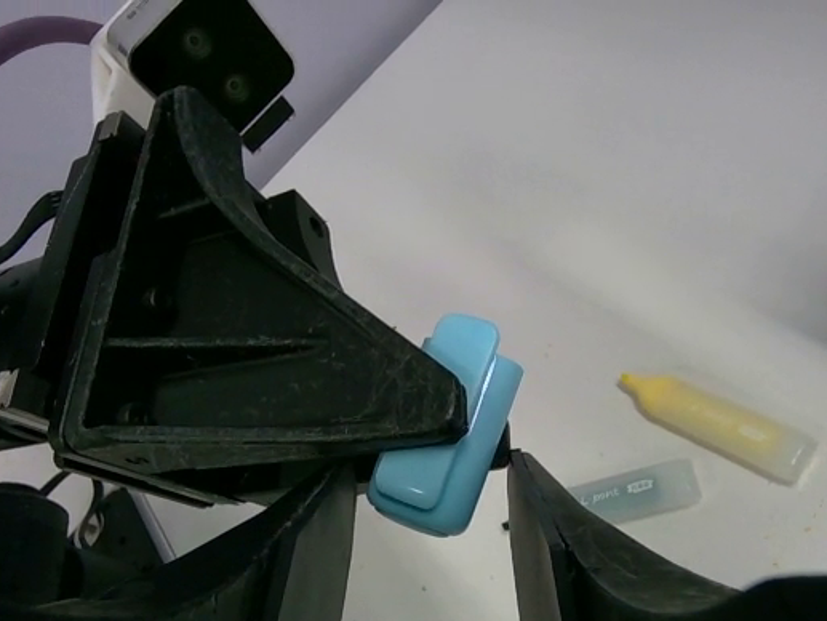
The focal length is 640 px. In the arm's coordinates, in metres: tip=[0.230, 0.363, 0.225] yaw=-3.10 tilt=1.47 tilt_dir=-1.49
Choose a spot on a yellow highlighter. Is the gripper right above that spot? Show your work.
Yellow highlighter: at (731, 431)
Going straight down, the gripper lands at: (430, 470)
Error right in the picture ≈ 0.074 m
Error up in the picture ≈ 0.085 m
Picture right, in the arm's axes = (cos(yaw), sin(yaw)) = (cos(-3.10), sin(-3.10)) = (-0.999, -0.042)
Picture up, in the arm's axes = (-sin(yaw), cos(yaw)) = (0.042, -0.999)
Move = error right * picture right + error up * picture up = 0.074 * (-0.999, -0.042) + 0.085 * (0.042, -0.999) = (-0.070, -0.088) m
New position = tip + move = (0.230, 0.363) + (-0.070, -0.088) = (0.160, 0.275) m
Distance to move = sqrt((-0.070)^2 + (-0.088)^2) = 0.112 m
Lined up (within 0.02 m)? 0.112 >= 0.02, so no
